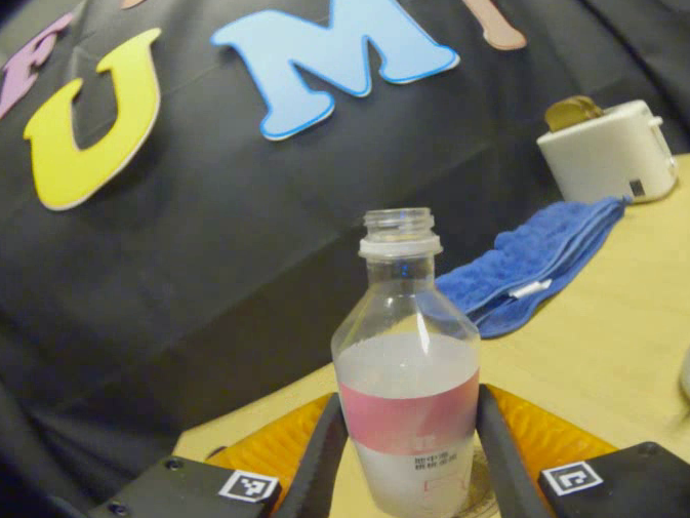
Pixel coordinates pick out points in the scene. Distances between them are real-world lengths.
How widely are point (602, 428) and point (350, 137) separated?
513 millimetres

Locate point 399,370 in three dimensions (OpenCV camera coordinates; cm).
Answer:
(1.7, 4.3, 10.3)

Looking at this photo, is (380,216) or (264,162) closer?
(380,216)

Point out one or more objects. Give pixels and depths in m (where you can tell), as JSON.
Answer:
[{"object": "white toaster", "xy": [610, 150], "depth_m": 0.354}, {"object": "folded blue towel", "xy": [533, 263], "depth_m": 0.376}, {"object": "round coaster", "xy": [478, 511]}, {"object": "clear water bottle", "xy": [408, 355]}]

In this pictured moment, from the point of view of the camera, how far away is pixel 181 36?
44.4 cm

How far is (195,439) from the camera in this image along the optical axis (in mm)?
454

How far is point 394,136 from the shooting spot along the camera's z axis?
0.490m

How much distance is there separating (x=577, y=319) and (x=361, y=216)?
13.39 inches

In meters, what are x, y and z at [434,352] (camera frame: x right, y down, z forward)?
(0.029, 0.036, 0.104)

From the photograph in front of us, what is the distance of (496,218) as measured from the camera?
20.31 inches

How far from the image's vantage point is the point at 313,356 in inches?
19.56

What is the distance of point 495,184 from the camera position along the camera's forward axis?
0.512 meters

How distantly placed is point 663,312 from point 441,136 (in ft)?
1.473

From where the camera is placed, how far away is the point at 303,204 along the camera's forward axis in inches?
18.99

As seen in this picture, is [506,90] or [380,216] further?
[506,90]

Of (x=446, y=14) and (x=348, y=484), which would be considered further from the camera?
(x=446, y=14)

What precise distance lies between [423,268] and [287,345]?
42.4 cm

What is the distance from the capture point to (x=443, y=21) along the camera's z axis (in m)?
0.485
